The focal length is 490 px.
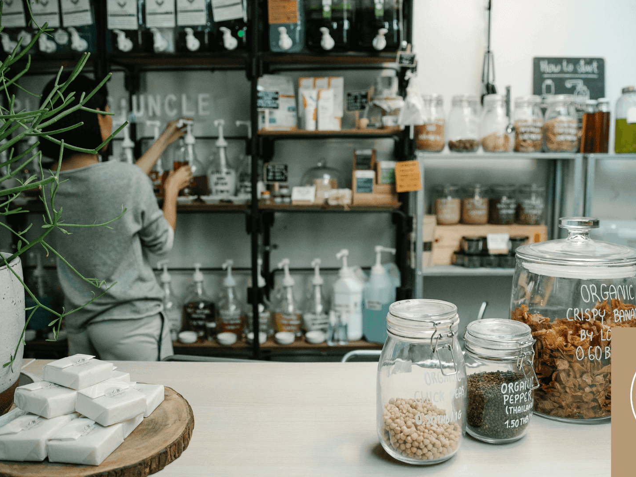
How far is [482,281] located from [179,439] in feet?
7.56

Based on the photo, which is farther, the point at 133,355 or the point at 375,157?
the point at 375,157

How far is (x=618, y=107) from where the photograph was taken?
2287mm

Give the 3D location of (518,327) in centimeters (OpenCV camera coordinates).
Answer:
(29, 13, 70)

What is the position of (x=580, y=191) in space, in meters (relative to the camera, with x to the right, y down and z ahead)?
(1.25, -0.23, 2.25)

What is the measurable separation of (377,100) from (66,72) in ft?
5.16

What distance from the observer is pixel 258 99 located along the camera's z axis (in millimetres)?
2319

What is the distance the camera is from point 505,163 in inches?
102

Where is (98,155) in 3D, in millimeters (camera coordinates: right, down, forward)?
(-852, -323, 1936)

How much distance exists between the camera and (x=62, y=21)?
7.80 ft

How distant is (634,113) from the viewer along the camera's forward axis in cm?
220

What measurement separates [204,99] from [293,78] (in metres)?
0.50

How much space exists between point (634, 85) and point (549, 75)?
448 millimetres

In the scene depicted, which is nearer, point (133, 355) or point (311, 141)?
point (133, 355)

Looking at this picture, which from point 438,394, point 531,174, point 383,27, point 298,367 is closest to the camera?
point 438,394

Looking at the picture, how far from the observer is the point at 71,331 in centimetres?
176

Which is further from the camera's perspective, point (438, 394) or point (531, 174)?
point (531, 174)

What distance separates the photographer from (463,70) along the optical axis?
8.45 feet

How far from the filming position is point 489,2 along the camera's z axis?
8.20 ft

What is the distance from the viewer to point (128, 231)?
5.42 feet

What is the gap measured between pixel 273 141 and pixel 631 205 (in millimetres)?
2006

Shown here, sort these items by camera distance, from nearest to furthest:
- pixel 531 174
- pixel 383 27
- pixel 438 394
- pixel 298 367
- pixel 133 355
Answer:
pixel 438 394, pixel 298 367, pixel 133 355, pixel 383 27, pixel 531 174

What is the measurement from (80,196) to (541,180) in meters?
2.23
